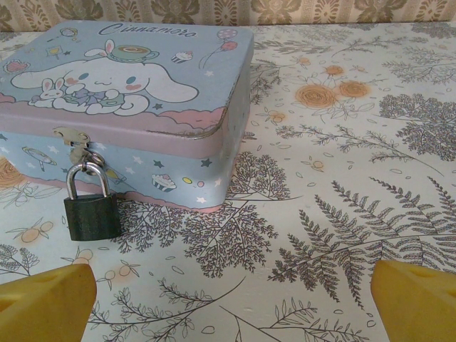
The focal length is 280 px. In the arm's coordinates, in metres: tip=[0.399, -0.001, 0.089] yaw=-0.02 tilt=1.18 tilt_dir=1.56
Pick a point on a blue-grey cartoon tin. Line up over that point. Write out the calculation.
Blue-grey cartoon tin: at (146, 100)
Where the gripper would land: (239, 331)
Gap right in the picture ≈ -0.048 m
Gap up in the picture ≈ 0.104 m
Picture right, in the arm's axes = (cos(yaw), sin(yaw)) = (cos(-0.02), sin(-0.02)) = (1.000, -0.020)
Picture up, in the arm's axes = (-sin(yaw), cos(yaw)) = (0.020, 1.000)
Move = gap right × picture right + gap up × picture up = -0.048 × (1.000, -0.020) + 0.104 × (0.020, 1.000) = (-0.046, 0.105) m
Goal = tip + move = (0.399, -0.001) + (-0.046, 0.105) = (0.353, 0.104) m
Distance to move = √((-0.046)² + 0.105²) = 0.115 m
Lined up before moving (within 0.02 m)? 0.115 ≥ 0.02, so no
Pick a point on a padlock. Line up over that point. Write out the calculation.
Padlock: at (92, 214)
Where the gripper would land: (239, 331)
Gap right in the picture ≈ -0.089 m
Gap up in the picture ≈ 0.063 m
Picture right, in the arm's axes = (cos(yaw), sin(yaw)) = (cos(-0.02), sin(-0.02)) = (1.000, -0.020)
Picture up, in the arm's axes = (-sin(yaw), cos(yaw)) = (0.020, 1.000)
Move = gap right × picture right + gap up × picture up = -0.089 × (1.000, -0.020) + 0.063 × (0.020, 1.000) = (-0.088, 0.065) m
Goal = tip + move = (0.399, -0.001) + (-0.088, 0.065) = (0.311, 0.064) m
Distance to move = √((-0.088)² + 0.065²) = 0.109 m
Lined up before moving (within 0.02 m)? 0.109 ≥ 0.02, so no
